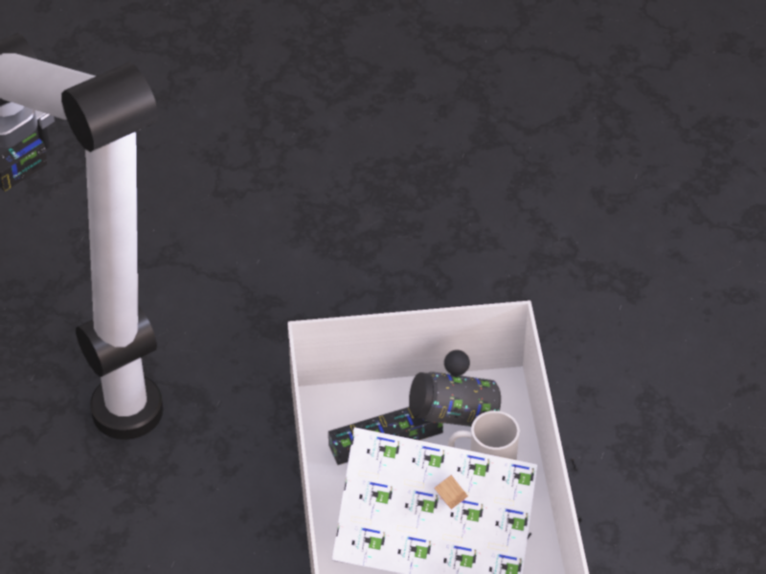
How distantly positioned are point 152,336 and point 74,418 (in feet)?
0.853

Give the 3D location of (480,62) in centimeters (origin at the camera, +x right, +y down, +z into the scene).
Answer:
(19.0, -43.9, 392.3)

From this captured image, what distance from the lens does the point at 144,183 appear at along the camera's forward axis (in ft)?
12.169

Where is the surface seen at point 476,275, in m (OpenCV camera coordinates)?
(0.166, -0.021, 3.563)

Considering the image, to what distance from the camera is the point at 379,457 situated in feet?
10.240

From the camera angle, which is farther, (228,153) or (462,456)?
(228,153)

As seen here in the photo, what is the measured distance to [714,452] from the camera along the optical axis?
3.309 m

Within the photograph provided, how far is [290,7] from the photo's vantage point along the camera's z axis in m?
4.029

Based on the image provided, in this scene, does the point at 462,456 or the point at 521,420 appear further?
the point at 521,420

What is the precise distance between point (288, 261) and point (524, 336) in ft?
1.572

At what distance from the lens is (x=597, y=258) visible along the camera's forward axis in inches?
141.28

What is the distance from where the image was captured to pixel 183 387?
339.6 cm

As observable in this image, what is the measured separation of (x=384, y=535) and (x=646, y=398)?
566mm

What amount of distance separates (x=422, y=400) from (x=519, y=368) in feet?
0.843

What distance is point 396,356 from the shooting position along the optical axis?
3364 millimetres

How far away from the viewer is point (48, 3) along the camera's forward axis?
13.239 ft

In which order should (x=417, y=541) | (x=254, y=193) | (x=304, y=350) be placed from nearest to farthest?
(x=417, y=541) < (x=304, y=350) < (x=254, y=193)
